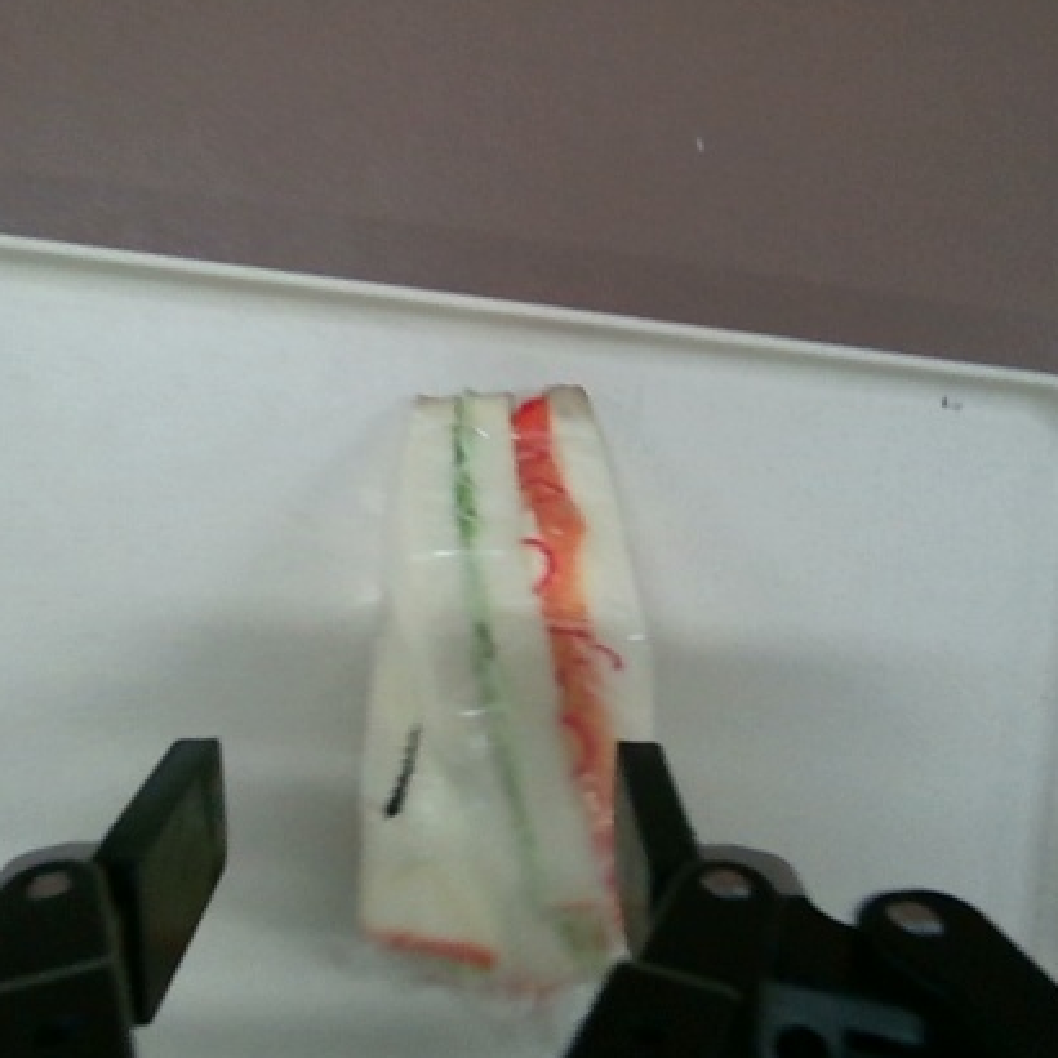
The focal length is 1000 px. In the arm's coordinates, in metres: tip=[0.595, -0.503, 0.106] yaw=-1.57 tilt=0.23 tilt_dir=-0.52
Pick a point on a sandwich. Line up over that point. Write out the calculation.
Sandwich: at (507, 679)
Spot straight below the gripper: (409, 703)
Error right in the image ≈ 0.022 m
Error up in the image ≈ 0.005 m
Image right, in the arm's axes = (cos(yaw), sin(yaw)) = (cos(-1.57), sin(-1.57)) = (0.001, -1.000)
Image up, in the arm's axes = (-sin(yaw), cos(yaw)) = (1.000, 0.001)
Move = error right × image right + error up × image up = 0.022 × (0.001, -1.000) + 0.005 × (1.000, 0.001) = (0.005, -0.022) m
Goal = tip + move = (0.595, -0.503) + (0.005, -0.022) = (0.600, -0.525) m
Distance to move = √(0.005² + (-0.022)²) = 0.023 m
Lined up already (within 0.02 m)? 0.023 ≥ 0.02, so no
